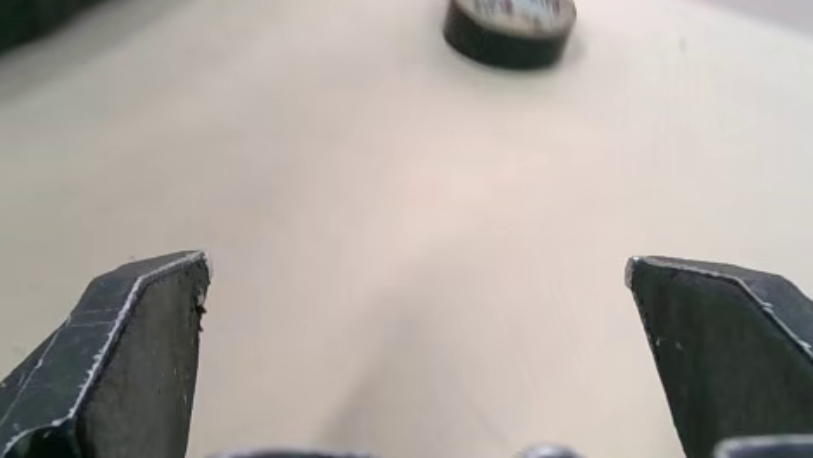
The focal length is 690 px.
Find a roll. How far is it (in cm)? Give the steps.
Pixel: (511, 14)
Edge pixels: (448, 7), (572, 31)
Apparent size = sqrt((572 - 448)^2 + (31 - 7)^2) = 126 px
Actual size: about 4.9 cm
Distance from the camera = focal length * actual size / apparent size = 690 * 4.9 / 126 = 26.8 cm
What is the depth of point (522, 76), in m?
0.258
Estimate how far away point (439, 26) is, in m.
0.277
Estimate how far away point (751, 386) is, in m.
0.073
